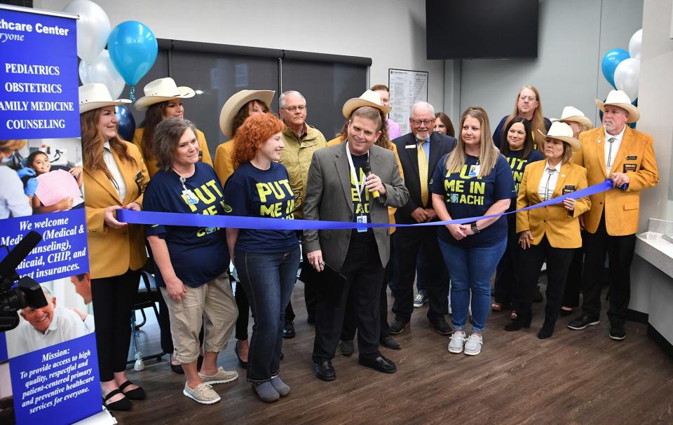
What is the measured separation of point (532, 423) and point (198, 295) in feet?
6.02

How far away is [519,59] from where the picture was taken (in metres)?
7.09

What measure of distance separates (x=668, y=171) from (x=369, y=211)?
2.35 metres

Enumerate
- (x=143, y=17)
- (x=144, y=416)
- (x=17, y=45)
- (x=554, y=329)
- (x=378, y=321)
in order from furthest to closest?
(x=143, y=17) > (x=554, y=329) > (x=378, y=321) > (x=144, y=416) > (x=17, y=45)

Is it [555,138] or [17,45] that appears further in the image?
[555,138]

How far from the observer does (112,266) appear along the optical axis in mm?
2863

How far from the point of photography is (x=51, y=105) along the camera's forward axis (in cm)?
220

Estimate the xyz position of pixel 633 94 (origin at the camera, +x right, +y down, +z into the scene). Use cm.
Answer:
(259, -103, 480)

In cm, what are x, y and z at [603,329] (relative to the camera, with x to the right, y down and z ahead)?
(199, 88, 412)

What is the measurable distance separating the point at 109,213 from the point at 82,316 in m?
0.57

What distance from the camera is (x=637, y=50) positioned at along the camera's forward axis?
15.8ft

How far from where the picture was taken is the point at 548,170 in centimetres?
392

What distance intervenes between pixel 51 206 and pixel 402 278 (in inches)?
95.6

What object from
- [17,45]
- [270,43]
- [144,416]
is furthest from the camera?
[270,43]

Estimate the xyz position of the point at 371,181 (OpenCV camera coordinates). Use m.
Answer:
(0.19, -0.17, 3.03)

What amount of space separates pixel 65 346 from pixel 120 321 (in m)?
0.70

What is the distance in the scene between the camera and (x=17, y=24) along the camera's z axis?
206 cm

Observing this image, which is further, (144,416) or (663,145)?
(663,145)

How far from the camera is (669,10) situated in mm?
3844

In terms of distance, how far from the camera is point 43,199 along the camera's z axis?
2197 mm

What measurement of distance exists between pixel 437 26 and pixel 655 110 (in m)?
3.69

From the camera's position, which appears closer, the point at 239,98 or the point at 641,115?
the point at 239,98

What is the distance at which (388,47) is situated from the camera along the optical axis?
709 centimetres
